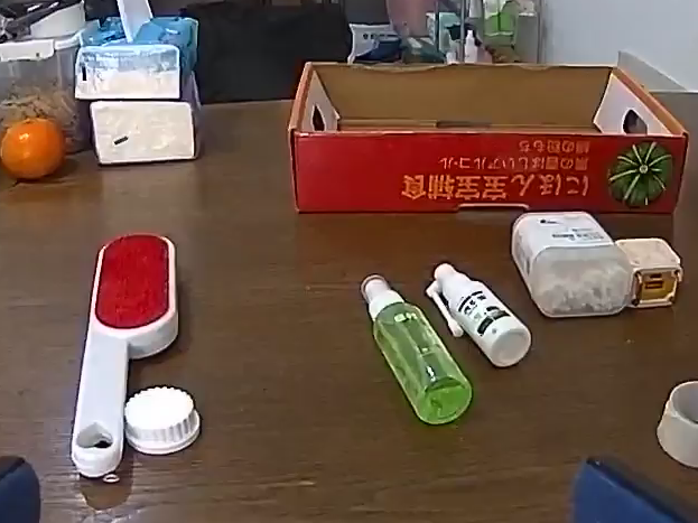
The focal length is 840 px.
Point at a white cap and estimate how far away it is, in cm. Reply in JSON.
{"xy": [161, 418], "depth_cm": 43.1}
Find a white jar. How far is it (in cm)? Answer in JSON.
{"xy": [571, 262], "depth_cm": 52.1}
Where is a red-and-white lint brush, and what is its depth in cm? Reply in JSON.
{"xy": [127, 346], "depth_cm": 49.1}
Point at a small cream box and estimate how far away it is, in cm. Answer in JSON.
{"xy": [650, 276], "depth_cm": 52.6}
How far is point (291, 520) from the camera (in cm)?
38.4
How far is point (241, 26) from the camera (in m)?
2.101
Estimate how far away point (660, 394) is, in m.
0.452
